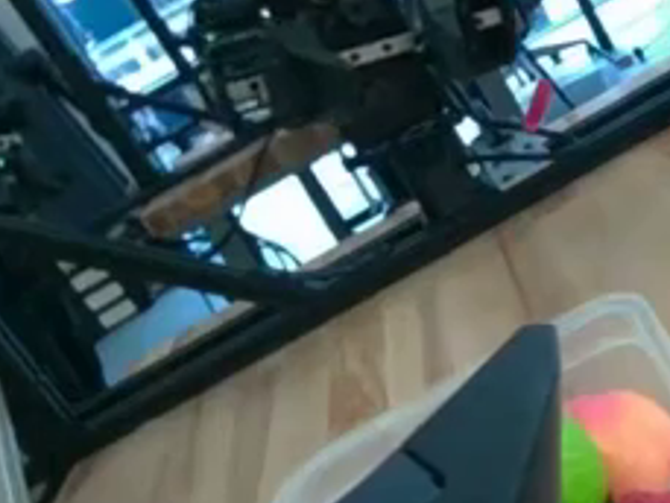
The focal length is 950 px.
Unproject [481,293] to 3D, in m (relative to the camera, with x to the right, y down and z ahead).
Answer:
(0.099, 0.029, 0.644)

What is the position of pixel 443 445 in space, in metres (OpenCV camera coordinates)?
(0.009, 0.015, 0.076)

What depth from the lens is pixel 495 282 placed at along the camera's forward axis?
64.5cm

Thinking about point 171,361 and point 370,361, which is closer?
point 370,361

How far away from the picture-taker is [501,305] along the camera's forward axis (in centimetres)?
60.5

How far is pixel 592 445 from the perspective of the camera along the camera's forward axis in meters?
0.322

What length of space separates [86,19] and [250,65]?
3152 mm

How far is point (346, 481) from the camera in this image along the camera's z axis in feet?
1.319

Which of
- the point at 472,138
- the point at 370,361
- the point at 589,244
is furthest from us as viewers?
the point at 472,138

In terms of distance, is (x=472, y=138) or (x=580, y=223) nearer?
(x=580, y=223)

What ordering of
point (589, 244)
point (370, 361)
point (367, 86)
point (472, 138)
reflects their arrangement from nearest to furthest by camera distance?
point (367, 86)
point (589, 244)
point (370, 361)
point (472, 138)

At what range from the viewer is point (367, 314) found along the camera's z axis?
2.399 feet

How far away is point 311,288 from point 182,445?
0.485 feet

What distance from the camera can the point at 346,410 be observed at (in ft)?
1.989

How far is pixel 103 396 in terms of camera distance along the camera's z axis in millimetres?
816

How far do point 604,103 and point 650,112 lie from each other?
0.205 ft

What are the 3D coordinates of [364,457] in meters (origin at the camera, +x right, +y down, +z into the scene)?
(0.014, 0.084, 0.402)

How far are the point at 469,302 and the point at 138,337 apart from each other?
34.1 cm

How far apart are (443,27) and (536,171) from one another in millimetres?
210

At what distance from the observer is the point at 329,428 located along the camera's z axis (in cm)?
59.9

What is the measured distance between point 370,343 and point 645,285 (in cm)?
22.4

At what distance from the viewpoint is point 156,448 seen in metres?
0.742

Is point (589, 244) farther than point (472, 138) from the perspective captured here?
No
